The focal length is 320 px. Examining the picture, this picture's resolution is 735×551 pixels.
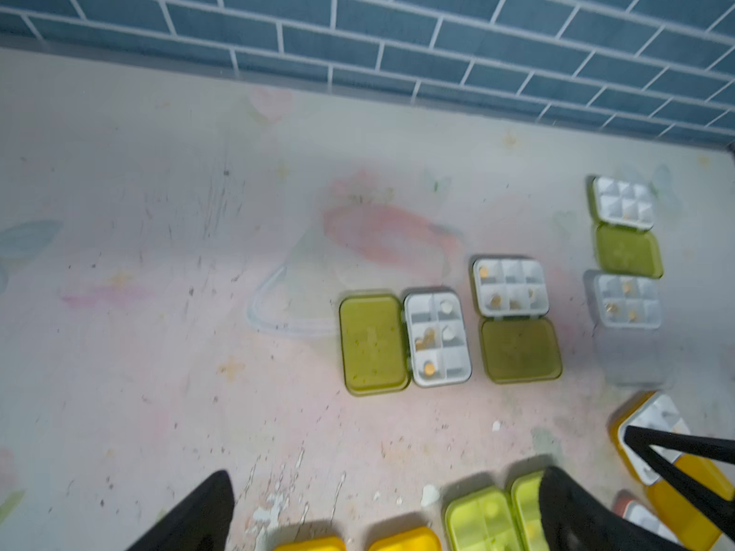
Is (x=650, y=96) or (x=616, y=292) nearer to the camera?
(x=616, y=292)

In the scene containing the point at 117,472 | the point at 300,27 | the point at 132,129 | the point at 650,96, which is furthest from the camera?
the point at 650,96

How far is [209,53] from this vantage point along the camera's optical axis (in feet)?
1.36

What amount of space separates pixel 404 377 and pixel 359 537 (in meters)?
0.14

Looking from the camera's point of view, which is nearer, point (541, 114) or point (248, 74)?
point (248, 74)

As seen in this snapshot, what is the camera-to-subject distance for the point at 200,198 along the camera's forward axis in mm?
357

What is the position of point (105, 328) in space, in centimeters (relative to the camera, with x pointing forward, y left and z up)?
(30.3, 24.0, -4.7)

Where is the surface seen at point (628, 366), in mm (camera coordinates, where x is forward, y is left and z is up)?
(372, -330, -108)

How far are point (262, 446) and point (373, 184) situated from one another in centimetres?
29.1

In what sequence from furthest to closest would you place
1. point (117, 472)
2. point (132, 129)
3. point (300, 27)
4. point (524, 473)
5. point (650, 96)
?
1. point (650, 96)
2. point (300, 27)
3. point (132, 129)
4. point (524, 473)
5. point (117, 472)

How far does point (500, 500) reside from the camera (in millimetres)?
290

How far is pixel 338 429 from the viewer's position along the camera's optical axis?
304 mm

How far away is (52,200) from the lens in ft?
1.09

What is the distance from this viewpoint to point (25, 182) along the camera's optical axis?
1.101 feet

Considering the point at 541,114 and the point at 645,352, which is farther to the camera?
the point at 541,114

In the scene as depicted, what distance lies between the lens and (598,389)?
357 mm

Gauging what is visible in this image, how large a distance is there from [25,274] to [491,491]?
478mm

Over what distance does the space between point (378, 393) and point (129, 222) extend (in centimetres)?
29.9

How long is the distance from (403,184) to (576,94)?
0.34 m

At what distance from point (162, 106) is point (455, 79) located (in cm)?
38.0

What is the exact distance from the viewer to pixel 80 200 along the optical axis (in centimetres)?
33.8

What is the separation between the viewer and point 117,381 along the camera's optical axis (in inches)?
11.48

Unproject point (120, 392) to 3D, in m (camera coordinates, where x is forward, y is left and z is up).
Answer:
(0.289, 0.218, -0.098)
